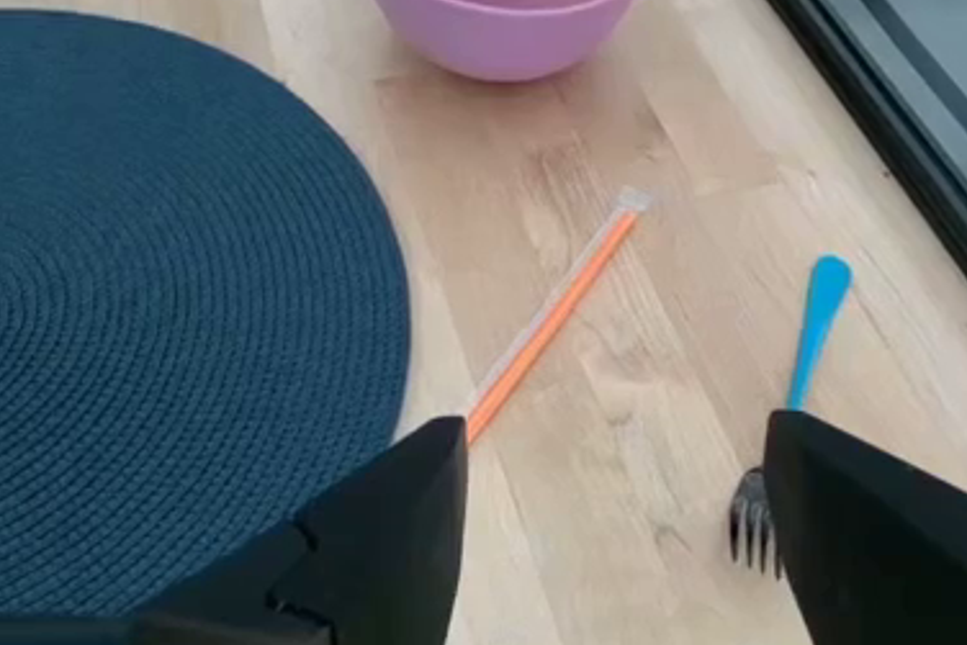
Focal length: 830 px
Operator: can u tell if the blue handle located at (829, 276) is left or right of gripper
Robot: right
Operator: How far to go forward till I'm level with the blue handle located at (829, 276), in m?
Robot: 0.281 meters
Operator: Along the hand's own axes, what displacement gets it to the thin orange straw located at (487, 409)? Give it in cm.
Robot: left 3.0 centimeters / down 10.4 centimeters / forward 20.6 centimeters
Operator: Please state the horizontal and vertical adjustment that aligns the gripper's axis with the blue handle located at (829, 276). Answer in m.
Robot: right 0.131 meters / down 0.072 meters
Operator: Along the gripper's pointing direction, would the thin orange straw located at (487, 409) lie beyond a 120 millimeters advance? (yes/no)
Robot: yes
